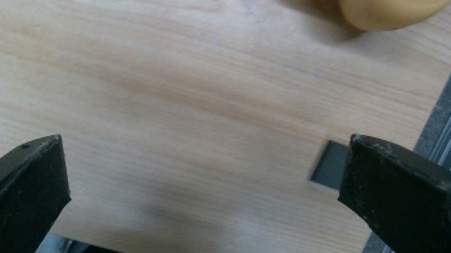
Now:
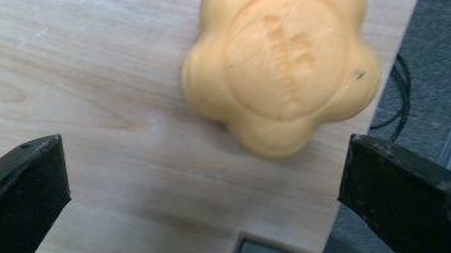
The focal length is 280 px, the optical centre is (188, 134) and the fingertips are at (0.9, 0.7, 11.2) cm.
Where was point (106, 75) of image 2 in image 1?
out of view
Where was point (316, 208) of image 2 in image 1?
[409, 110]
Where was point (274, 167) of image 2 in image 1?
[370, 62]
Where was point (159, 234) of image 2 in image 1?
[240, 135]
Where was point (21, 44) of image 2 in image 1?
out of view
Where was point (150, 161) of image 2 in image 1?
[239, 50]
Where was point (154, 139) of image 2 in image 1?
[248, 24]
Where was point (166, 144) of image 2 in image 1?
[259, 30]
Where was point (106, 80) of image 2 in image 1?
out of view
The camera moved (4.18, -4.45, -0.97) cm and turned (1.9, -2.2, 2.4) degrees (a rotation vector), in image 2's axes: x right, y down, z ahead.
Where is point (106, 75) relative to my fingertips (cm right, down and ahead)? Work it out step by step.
In image 1: out of view, so can't triangulate
Depth by eye ≈ 12.0 cm
Right of the camera = (x - centre x) · depth / focal length = (106 - 188) · 12.0 / 280 = -3.5 cm
Down from the camera = (y - centre y) · depth / focal length = (75 - 134) · 12.0 / 280 = -2.5 cm
Offset = (right, down, depth) - fingertips = (-3.5, -2.5, 12.0) - (0.9, 0.7, 11.2) = (-4.4, -3.2, 0.8) cm
Would closing now pinch that exact spot? no
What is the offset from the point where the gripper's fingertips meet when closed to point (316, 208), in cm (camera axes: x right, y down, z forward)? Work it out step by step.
In image 1: (409, 110)
Lens distortion: small
With the camera's turn undone = (409, 110) rotated by (-1.9, 2.2, -2.4) degrees = (425, 109)
Disparity in x = 425 - 316 = 109 px
Pixels from centre = 425 - 188 = 237 px
Depth = (focal length · move right - pixels from centre · move ahead) / disparity = (280 · 4.18 - 237 · (-0.97)) / 109 = (1170.4 - (-229.89)) / 109 = 1400.29 / 109 = 12.8 cm
Right of the camera = (x - centre x) · depth / focal length = (316 - 188) · 12.8 / 280 = 5.9 cm
Down from the camera = (y - centre y) · depth / focal length = (208 - 134) · 12.8 / 280 = 3.4 cm
Offset = (right, down, depth) - fingertips = (5.9, 3.4, 12.8) - (0.9, 0.7, 11.2) = (5.0, 2.7, 1.6) cm
Would closing now pinch that exact spot? no
